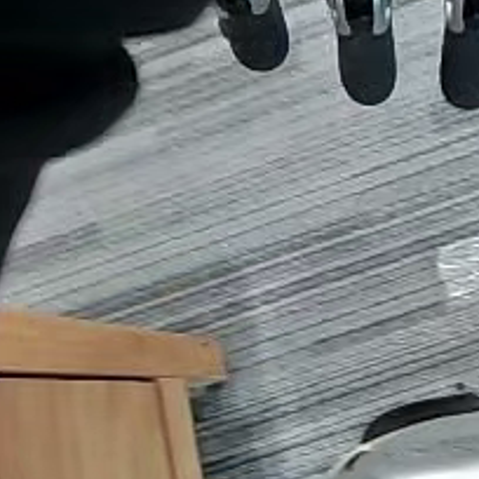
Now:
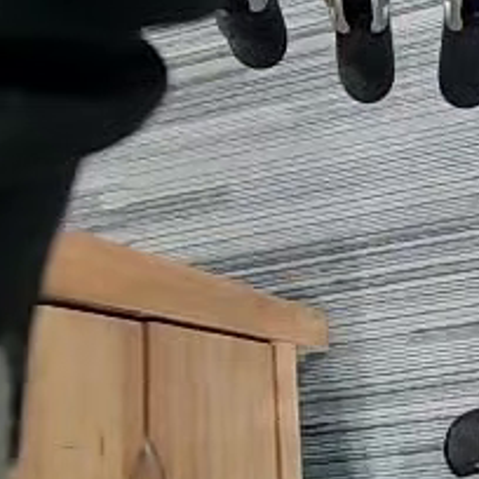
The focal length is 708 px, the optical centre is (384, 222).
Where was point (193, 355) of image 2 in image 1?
[58, 408]
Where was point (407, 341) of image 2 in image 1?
[310, 354]
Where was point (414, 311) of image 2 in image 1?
[312, 321]
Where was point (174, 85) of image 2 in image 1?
hidden
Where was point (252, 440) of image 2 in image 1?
out of view
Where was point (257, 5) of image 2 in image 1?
on the gripper
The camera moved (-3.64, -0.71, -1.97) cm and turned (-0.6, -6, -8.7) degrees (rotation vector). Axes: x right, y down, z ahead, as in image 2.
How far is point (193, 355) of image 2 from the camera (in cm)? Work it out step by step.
Same point in image 1: (58, 408)
Lens distortion: small
Corrected for the turn = (58, 408) rotated by (0.6, 6, 8.7) degrees = (122, 349)
Parallax in x = 122 - 193 = -71 px
Pixels from centre = 122 - 384 = -262 px
Depth = (focal length × move right - pixels from centre × move ahead) / parallax = (708 × (-3.64) - (-262) × (-1.97)) / (-71) = (-2577.12 - 516.14) / (-71) = -3093.26 / (-71) = 43.6 cm
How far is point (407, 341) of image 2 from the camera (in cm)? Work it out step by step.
Same point in image 1: (310, 354)
Lens distortion: small
Corrected for the turn = (310, 354) rotated by (0.6, 6, 8.7) degrees = (366, 338)
Parallax in x = 366 - 407 = -41 px
Pixels from centre = 366 - 384 = -18 px
Depth = (focal length × move right - pixels from centre × move ahead) / parallax = (708 × (-3.64) - (-18) × (-1.97)) / (-41) = (-2577.12 - 35.46) / (-41) = -2612.58 / (-41) = 63.7 cm
